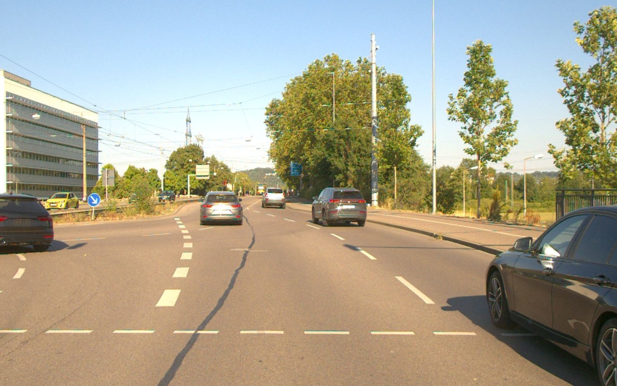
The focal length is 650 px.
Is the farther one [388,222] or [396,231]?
[388,222]

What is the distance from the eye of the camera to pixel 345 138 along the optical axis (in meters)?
58.4

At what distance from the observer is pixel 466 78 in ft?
107

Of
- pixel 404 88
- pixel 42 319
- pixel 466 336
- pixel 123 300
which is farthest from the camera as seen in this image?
pixel 404 88

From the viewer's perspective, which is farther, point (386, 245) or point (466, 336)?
point (386, 245)

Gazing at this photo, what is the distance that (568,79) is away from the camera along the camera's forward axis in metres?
21.6

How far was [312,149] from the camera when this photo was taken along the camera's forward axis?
60.3m

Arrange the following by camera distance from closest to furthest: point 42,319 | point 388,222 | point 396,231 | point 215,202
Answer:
point 42,319, point 396,231, point 215,202, point 388,222

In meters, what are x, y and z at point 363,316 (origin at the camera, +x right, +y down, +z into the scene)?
(0.69, 1.46, 8.10)

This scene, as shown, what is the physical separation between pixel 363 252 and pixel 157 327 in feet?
30.9

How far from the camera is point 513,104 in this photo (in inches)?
1287

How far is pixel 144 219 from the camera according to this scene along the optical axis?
31.7 metres

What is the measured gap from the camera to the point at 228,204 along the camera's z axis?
27.1 meters

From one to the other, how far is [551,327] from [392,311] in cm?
264

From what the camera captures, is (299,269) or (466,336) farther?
(299,269)

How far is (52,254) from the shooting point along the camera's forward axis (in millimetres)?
15668

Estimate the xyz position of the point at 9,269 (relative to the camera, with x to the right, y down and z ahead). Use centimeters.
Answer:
(-594, 146, 1275)

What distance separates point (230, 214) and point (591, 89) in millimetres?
14365

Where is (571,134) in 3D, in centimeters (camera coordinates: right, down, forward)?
(906, -194, 2252)

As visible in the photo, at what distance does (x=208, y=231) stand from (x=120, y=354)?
713 inches

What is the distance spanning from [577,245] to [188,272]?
26.1ft

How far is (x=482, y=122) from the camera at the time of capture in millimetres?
32305

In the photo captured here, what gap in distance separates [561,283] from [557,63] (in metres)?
17.6
